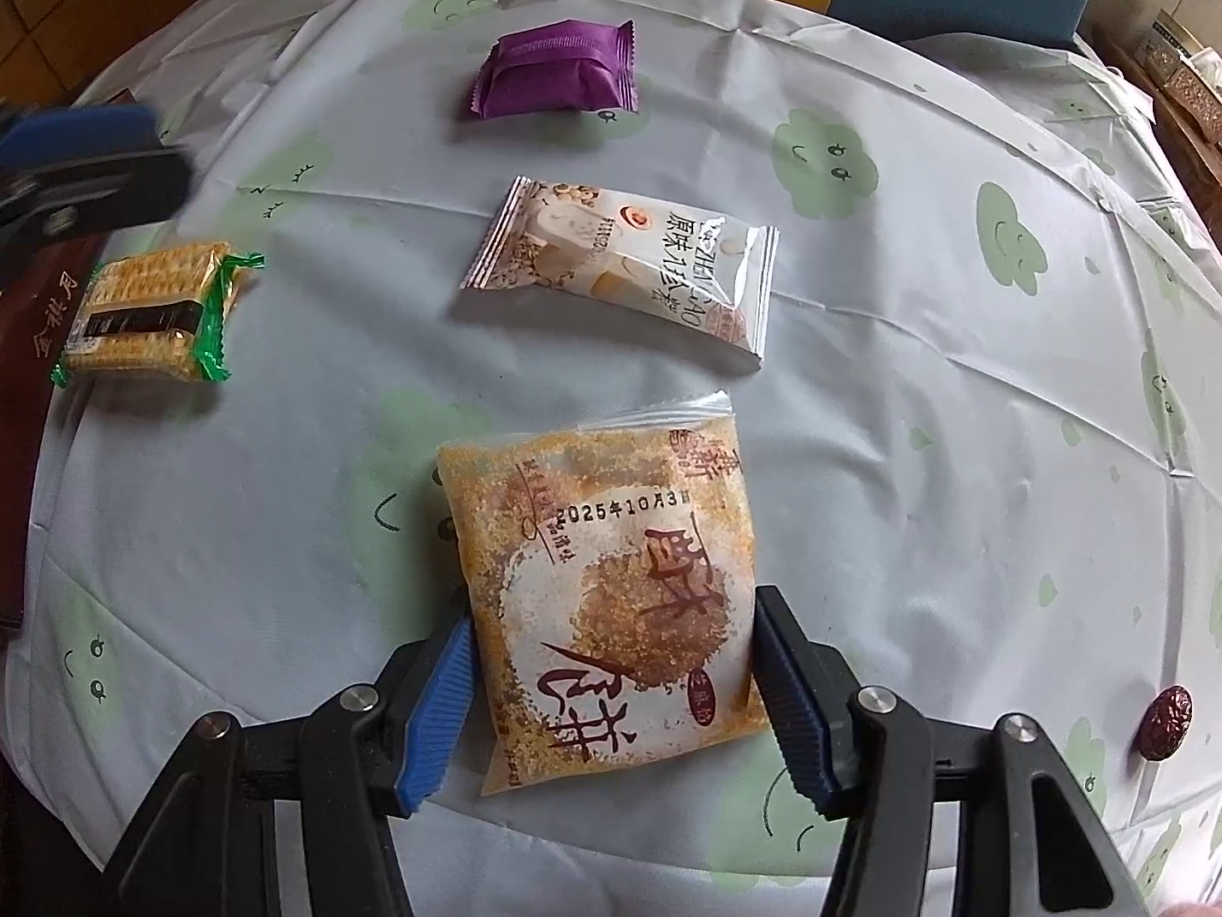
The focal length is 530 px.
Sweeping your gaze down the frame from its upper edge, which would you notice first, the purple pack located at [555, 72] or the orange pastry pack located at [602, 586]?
the purple pack

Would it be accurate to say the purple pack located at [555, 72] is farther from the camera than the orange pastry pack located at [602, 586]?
yes

